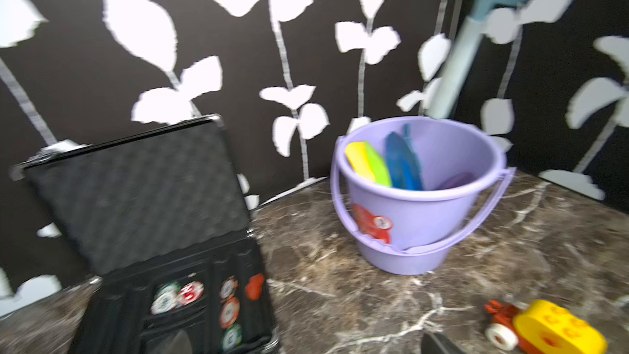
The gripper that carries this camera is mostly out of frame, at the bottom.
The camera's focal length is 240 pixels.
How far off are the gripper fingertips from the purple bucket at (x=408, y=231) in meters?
0.260
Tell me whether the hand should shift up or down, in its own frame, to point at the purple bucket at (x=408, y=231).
down
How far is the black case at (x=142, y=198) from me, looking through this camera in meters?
0.405
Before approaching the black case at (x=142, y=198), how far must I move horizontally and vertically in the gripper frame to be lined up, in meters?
0.272 to the left and 0.082 down
